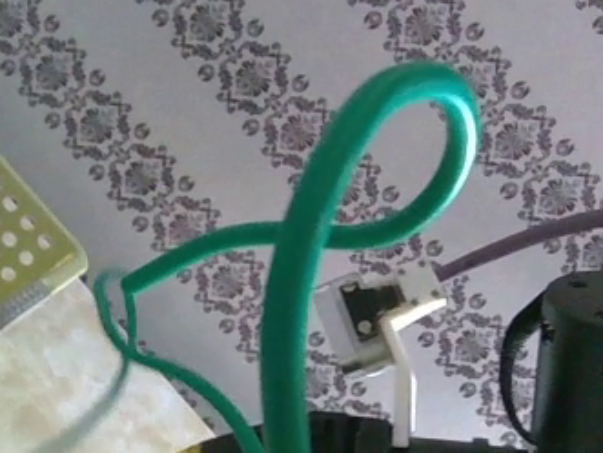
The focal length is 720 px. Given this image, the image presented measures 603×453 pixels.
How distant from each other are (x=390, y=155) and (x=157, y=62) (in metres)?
0.213

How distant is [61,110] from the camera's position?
2.086ft

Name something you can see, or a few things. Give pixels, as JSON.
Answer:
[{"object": "green cable", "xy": [286, 337]}]

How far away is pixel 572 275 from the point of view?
0.267 meters

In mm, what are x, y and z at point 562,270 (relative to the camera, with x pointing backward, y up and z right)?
(-599, -37, 219)

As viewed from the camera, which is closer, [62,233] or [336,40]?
[62,233]

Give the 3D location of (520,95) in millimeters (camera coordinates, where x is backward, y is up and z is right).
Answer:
(-584, 106, 177)

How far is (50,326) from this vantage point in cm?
50.0

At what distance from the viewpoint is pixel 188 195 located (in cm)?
63.2

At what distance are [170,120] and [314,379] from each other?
259 millimetres

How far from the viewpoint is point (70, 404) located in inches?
18.03

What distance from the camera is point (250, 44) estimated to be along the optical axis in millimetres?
607

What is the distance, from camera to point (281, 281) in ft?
0.174

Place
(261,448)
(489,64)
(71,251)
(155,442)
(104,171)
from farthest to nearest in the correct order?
(104,171), (489,64), (155,442), (71,251), (261,448)

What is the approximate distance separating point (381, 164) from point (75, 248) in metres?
0.278

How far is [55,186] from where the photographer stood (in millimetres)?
646

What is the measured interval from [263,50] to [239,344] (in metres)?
0.257

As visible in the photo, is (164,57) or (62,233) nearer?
(62,233)
